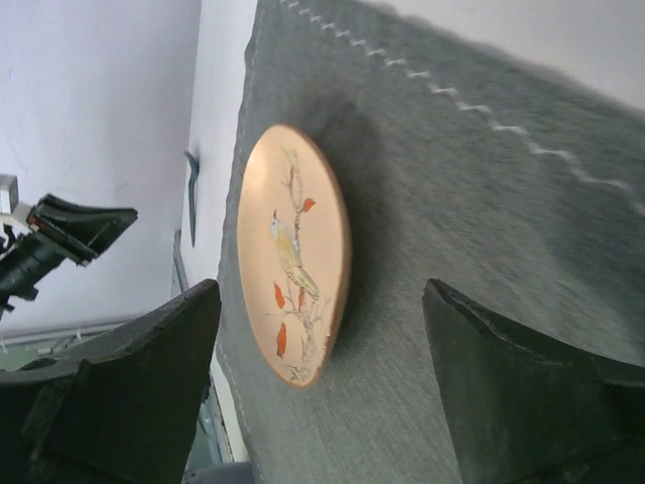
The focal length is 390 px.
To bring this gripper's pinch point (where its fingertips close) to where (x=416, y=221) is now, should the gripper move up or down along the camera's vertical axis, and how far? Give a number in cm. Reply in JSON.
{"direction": "up", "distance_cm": 2.8}

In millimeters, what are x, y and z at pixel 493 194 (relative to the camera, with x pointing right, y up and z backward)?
(71, 20, -167)

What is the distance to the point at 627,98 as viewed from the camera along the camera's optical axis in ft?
0.402

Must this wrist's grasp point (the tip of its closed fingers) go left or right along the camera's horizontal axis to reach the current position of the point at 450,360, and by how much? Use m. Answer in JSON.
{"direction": "right", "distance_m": 0.039}

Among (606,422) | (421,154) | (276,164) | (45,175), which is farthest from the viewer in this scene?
(45,175)

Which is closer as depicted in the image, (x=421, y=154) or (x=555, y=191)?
(x=555, y=191)

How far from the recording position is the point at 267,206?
34.1 cm

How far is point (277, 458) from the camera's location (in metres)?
0.410

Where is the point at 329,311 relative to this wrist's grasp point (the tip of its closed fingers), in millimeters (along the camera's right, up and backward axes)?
(4, -27, -100)

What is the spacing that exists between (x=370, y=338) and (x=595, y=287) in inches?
5.60

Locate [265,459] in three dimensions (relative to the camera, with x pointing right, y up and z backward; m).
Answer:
(-0.068, -0.246, -0.442)

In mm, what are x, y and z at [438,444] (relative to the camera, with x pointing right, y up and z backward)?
(58, -104, -202)

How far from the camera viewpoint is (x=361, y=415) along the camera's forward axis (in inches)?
10.43

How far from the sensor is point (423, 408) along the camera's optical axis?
211 millimetres

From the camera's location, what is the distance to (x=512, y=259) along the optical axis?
0.160 metres

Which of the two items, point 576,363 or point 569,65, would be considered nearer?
point 576,363

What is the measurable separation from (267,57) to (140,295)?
861 millimetres

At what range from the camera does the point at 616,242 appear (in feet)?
0.416

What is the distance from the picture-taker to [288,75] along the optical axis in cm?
33.7

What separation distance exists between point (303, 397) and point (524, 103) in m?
0.287

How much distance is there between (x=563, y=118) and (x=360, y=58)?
14.2 cm

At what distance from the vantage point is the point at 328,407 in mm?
307

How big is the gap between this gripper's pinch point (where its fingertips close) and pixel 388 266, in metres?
0.090

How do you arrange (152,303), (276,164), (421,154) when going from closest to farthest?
(421,154)
(276,164)
(152,303)

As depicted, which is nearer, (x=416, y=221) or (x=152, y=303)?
(x=416, y=221)

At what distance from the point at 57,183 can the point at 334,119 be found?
0.724 m

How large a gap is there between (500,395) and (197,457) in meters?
0.880
